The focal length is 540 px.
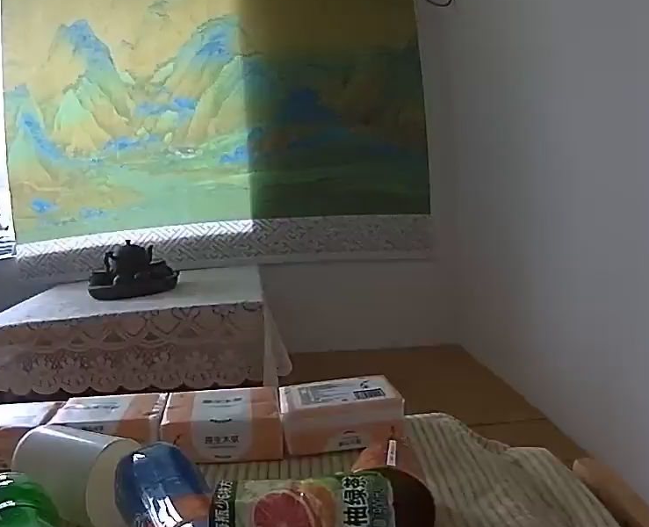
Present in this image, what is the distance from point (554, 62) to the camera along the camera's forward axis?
1211 millimetres

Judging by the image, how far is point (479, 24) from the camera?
1.561 metres

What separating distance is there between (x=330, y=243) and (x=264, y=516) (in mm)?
1657

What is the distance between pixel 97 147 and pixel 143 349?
945 mm

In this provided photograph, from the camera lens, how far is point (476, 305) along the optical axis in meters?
1.795

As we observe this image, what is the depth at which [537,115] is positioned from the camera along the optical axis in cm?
133.0

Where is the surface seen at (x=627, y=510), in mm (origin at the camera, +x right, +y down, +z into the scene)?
(290, 203, 406)

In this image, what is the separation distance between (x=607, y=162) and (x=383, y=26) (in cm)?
106.4

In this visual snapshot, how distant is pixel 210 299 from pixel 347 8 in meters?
1.226

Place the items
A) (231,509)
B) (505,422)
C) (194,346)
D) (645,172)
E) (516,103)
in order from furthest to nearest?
(516,103) > (505,422) > (194,346) > (645,172) > (231,509)

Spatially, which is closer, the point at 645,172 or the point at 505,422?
the point at 645,172

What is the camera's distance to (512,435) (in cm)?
123.0

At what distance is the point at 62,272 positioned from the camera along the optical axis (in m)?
1.761

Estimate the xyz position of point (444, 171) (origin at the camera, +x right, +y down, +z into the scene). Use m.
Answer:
(0.438, -0.342, 1.928)

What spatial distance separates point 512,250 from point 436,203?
0.465m

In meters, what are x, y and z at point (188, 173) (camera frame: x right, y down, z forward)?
(-0.453, -0.319, 1.813)

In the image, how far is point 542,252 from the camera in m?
1.370

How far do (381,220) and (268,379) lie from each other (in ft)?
2.986

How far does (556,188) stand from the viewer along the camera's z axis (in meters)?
1.280

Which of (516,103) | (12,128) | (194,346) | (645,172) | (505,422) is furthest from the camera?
(12,128)

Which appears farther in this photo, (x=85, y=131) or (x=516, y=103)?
(x=85, y=131)

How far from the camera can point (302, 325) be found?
1.925 meters

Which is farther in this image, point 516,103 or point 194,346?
point 516,103
